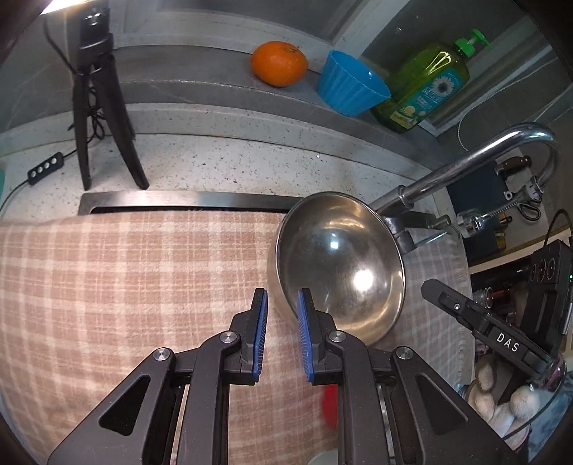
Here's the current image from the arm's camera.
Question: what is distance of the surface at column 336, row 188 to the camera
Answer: 0.349 metres

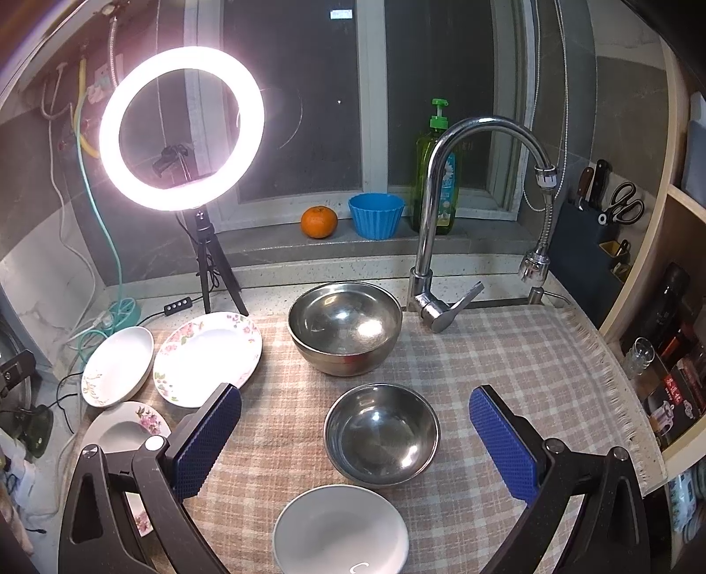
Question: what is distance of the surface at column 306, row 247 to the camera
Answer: 0.528 metres

